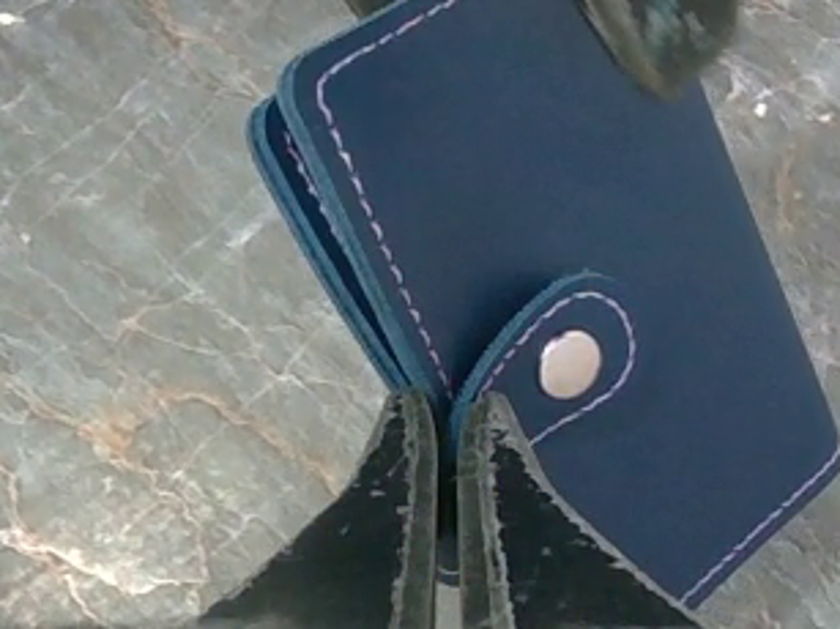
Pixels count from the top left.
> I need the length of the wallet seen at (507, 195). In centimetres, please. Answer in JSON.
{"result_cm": 9.2}
